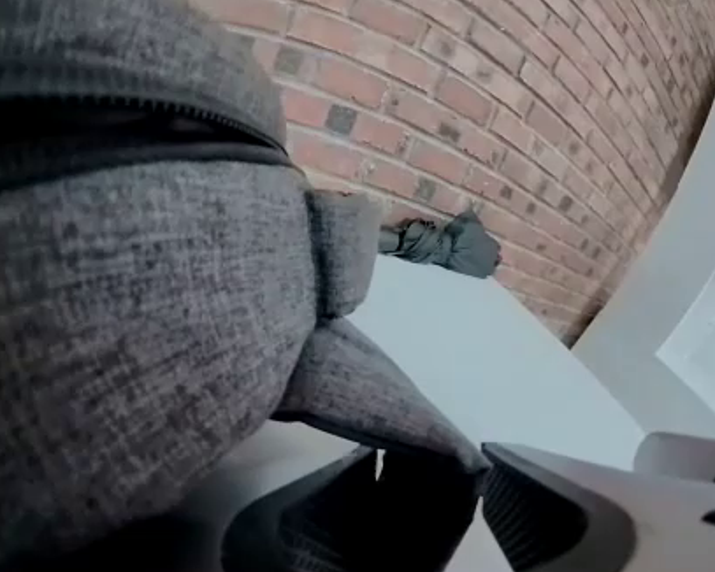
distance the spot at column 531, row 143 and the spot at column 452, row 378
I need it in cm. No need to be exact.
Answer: 50 cm
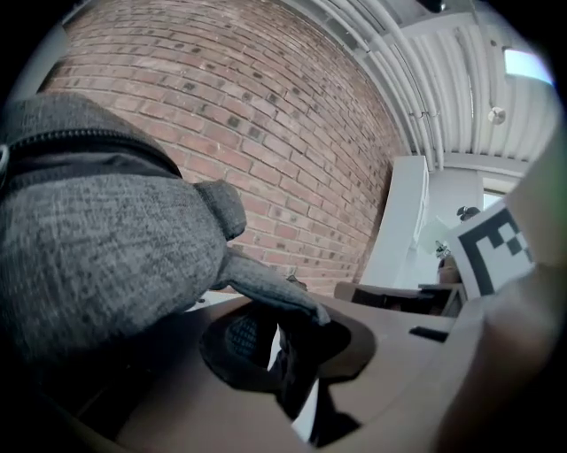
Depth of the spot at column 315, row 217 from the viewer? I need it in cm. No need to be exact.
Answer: 62 cm
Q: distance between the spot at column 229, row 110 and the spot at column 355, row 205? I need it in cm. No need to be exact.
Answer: 80 cm
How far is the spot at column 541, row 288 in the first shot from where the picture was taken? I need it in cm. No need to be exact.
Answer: 64 cm
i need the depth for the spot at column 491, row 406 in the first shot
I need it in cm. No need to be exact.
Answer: 20 cm
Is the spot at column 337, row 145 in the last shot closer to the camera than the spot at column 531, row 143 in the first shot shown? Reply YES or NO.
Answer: NO
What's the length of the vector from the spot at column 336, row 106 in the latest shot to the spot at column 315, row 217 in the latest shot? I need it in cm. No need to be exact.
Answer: 62 cm
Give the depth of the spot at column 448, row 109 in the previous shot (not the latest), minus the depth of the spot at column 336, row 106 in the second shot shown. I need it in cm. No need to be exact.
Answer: -15 cm
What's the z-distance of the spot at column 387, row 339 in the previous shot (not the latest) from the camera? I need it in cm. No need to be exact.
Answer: 24 cm
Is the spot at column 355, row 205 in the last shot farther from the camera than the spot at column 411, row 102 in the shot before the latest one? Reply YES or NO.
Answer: YES
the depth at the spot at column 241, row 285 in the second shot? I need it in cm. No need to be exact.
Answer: 6 cm
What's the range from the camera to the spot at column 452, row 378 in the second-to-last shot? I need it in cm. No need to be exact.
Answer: 22 cm
